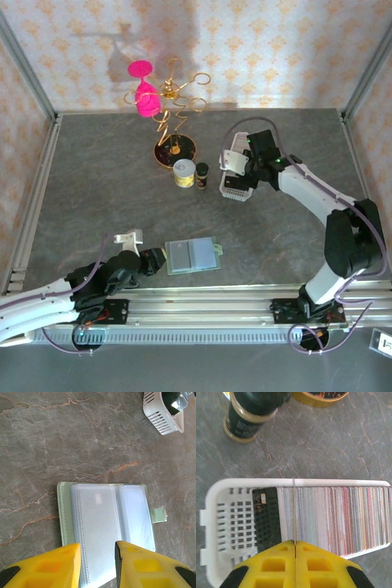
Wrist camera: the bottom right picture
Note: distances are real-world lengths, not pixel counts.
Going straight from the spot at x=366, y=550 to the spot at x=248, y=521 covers 17.0 centimetres.
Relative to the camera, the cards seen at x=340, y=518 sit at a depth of 19.2 centimetres.
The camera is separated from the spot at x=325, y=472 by 25.4 centimetres.
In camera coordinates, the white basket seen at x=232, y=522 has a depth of 18.9 centimetres.
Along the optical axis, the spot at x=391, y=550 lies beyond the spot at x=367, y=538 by 11.0 centimetres.
